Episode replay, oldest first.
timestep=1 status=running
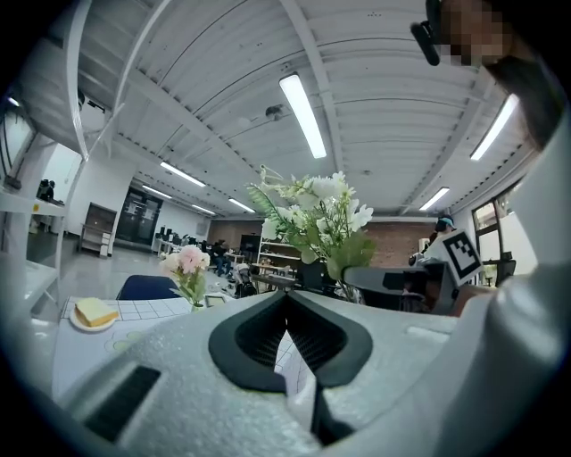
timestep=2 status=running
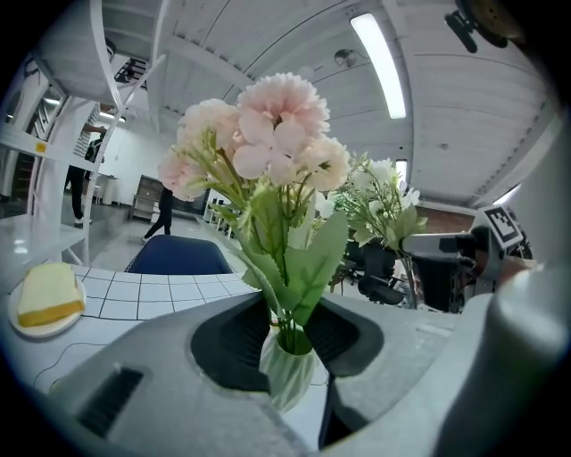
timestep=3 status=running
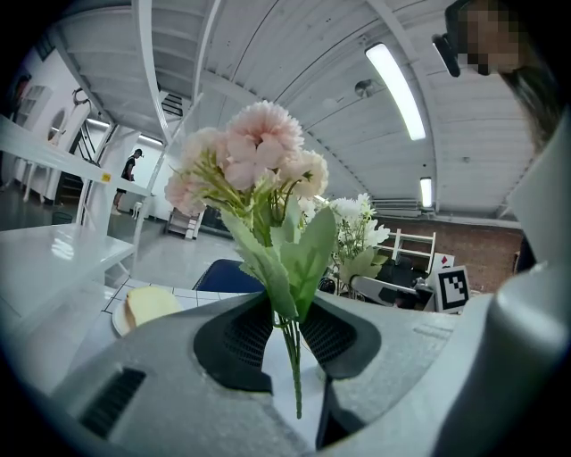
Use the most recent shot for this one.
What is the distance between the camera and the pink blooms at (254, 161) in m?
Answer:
0.10
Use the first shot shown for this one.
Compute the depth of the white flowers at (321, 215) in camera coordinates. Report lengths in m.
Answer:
0.23
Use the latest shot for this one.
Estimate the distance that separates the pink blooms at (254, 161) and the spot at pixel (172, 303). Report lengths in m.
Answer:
0.33
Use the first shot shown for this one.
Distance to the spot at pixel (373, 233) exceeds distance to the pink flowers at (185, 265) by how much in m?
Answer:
3.84
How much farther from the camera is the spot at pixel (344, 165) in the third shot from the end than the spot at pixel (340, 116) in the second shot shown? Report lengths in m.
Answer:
0.68
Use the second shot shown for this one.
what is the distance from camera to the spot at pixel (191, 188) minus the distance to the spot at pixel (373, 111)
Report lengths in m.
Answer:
-1.36
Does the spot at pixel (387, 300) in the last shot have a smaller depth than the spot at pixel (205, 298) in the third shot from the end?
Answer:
yep
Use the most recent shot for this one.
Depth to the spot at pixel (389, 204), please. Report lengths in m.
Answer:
3.52
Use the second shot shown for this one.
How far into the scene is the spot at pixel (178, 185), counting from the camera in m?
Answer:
0.09
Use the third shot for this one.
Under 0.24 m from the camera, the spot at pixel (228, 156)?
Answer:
yep
